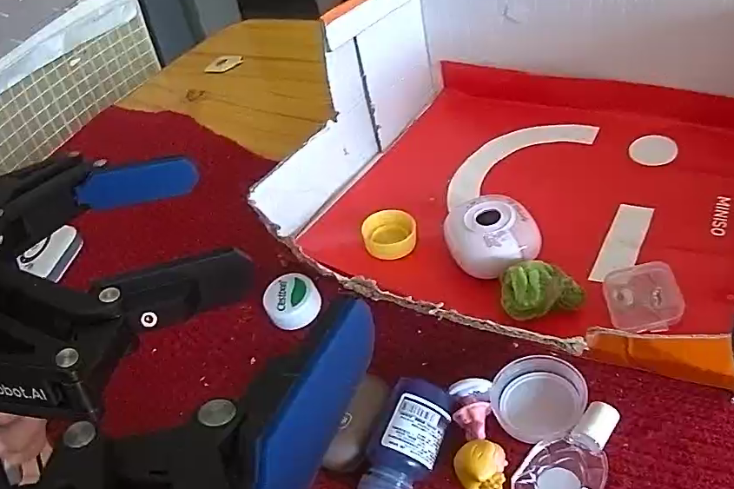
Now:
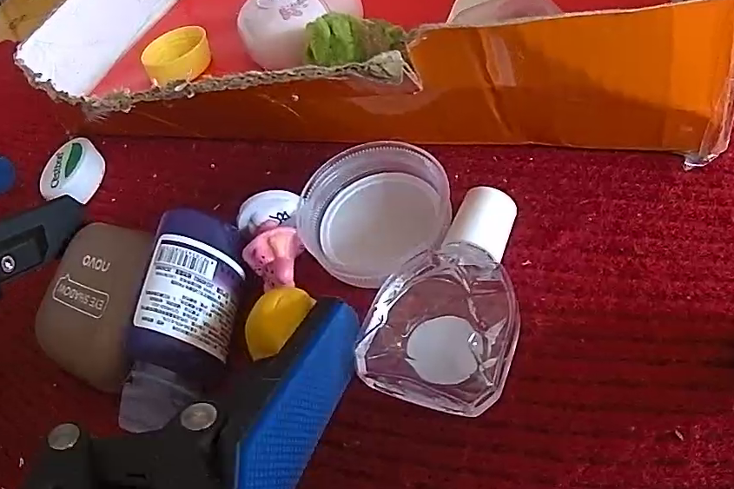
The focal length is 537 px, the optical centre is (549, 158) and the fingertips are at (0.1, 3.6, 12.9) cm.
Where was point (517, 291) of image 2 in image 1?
[611, 462]
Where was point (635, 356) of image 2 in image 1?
out of view
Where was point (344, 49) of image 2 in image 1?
[534, 293]
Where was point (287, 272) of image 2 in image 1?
[480, 430]
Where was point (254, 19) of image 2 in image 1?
[462, 236]
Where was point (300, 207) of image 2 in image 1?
[490, 388]
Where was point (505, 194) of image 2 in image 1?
[615, 407]
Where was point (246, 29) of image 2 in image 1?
[453, 238]
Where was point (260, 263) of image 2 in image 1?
[463, 422]
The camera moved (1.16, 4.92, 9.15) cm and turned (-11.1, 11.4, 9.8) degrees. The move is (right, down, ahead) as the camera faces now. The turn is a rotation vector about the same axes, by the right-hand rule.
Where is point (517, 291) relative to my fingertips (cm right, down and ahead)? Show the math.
Match in image 1: (611, 462)
Lens distortion: too large to triangulate
Depth by eye ≈ 12.4 cm
Right of the camera = (x - centre x) * depth / focal length = (517 - 549) * 12.4 / 537 = -0.7 cm
Down from the camera = (y - centre y) * depth / focal length = (291 - 158) * 12.4 / 537 = 3.1 cm
From the fingertips = (right, down, depth) - fingertips = (-0.7, 3.1, 12.4) - (0.1, 3.6, 12.9) = (-0.8, -0.5, -0.5) cm
Between the fingers? yes
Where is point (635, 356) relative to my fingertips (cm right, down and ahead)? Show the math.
Match in image 1: out of view, so can't triangulate
Depth by eye ≈ 11.2 cm
Right of the camera ≈ 1.9 cm
Down from the camera ≈ 4.4 cm
From the fingertips = (right, down, depth) - fingertips = (1.9, 4.4, 11.2) - (0.1, 3.6, 12.9) = (1.8, 0.8, -1.7) cm
Between the fingers? yes
